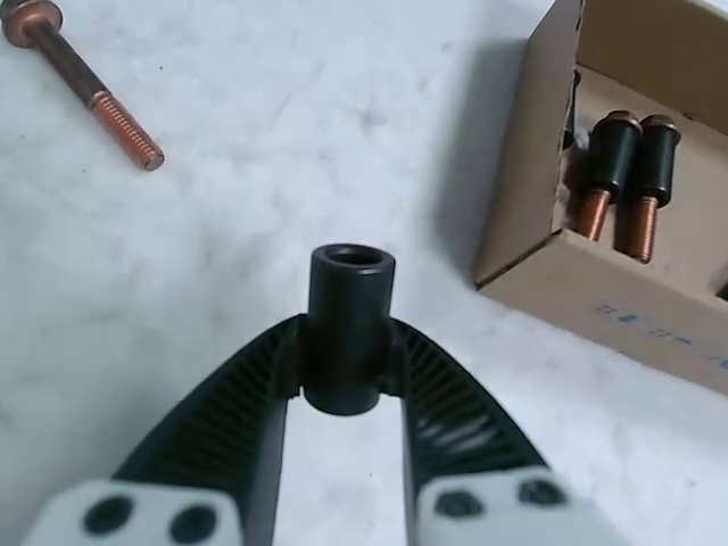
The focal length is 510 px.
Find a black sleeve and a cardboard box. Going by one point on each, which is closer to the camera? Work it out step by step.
Black sleeve: pixel (350, 299), depth ≈ 11.5 cm
Cardboard box: pixel (519, 171), depth ≈ 19.5 cm
Depths: 11.5 < 19.5
Closer: black sleeve
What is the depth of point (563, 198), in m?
0.217
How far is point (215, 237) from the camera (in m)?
0.178
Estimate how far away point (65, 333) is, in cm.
15.5
